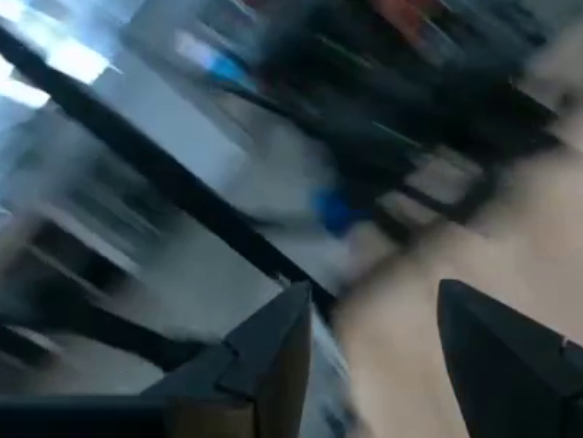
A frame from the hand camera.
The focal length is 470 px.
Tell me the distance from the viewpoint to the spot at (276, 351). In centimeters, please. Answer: Roughly 6.9 centimeters
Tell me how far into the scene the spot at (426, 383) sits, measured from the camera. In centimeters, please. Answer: Roughly 52.5 centimeters
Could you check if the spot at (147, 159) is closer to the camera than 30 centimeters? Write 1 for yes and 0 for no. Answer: 0
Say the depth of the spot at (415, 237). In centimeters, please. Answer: Roughly 73.2 centimeters
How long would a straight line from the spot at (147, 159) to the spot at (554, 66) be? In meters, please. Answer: Roughly 0.651 meters
